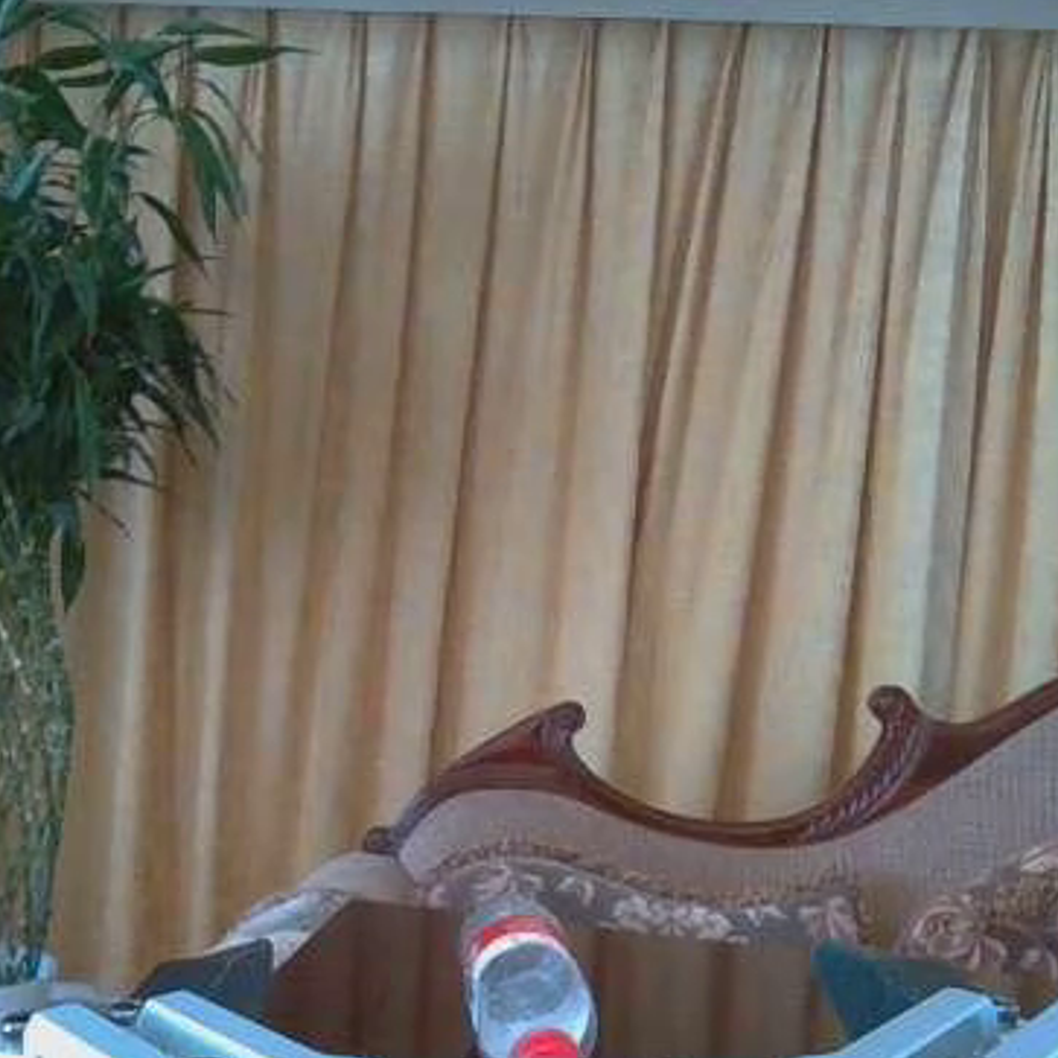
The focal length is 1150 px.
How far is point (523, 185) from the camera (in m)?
2.509
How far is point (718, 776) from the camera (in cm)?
252.5
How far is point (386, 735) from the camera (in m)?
2.598
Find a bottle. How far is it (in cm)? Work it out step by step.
Location: (529, 983)
Opposite edges: (467, 987), (582, 972)
Size in the image = sqrt((582 - 467)**2 + (987 - 972)**2) = 116 px
Actual size ~ 6.0 cm
Depth = focal length * actual size / size in the image = 1150 * 6.0 / 116 = 59.5 cm
